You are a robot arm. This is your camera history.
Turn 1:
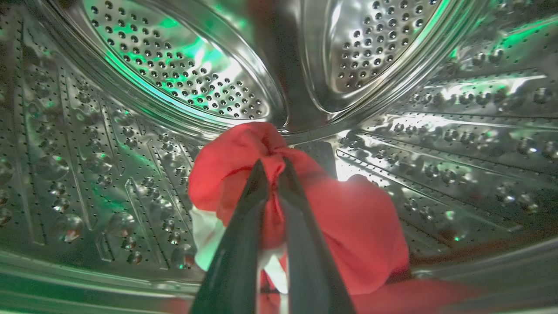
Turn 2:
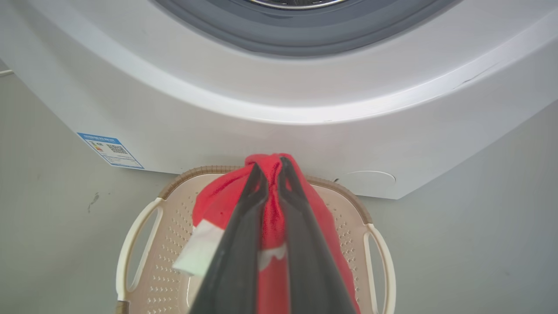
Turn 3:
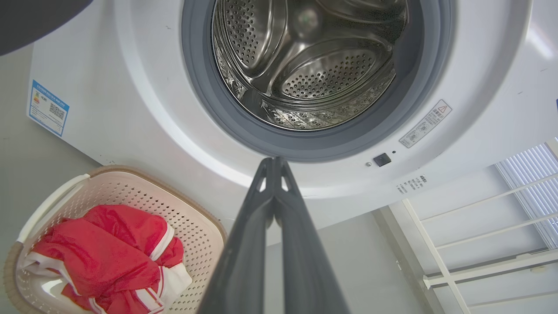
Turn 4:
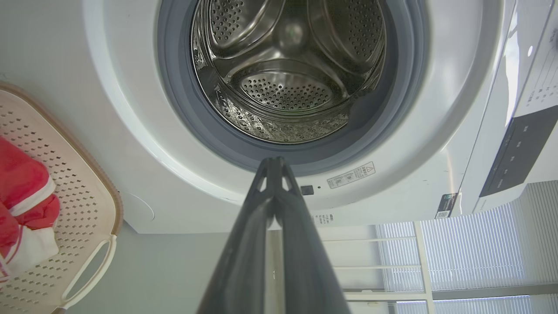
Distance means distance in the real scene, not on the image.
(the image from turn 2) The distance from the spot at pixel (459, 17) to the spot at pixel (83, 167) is 665 millimetres.
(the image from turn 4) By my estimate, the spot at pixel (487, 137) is 284 millimetres from the camera.
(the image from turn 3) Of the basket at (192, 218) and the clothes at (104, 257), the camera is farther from the basket.
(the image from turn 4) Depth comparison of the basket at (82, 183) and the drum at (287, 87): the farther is the drum.
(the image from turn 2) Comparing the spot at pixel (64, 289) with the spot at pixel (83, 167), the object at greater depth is the spot at pixel (83, 167).
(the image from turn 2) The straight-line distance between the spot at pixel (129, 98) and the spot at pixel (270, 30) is 191 millimetres.
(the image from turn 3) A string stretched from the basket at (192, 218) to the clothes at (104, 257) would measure 162 millimetres.
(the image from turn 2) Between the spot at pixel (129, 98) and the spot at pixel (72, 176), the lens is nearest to the spot at pixel (129, 98).
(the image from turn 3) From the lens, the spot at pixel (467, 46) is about 245 millimetres away.
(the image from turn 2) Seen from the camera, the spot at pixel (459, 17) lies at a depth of 176 millimetres.
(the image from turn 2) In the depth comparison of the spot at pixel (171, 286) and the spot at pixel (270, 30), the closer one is the spot at pixel (270, 30).
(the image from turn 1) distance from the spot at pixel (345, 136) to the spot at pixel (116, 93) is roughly 373 millimetres
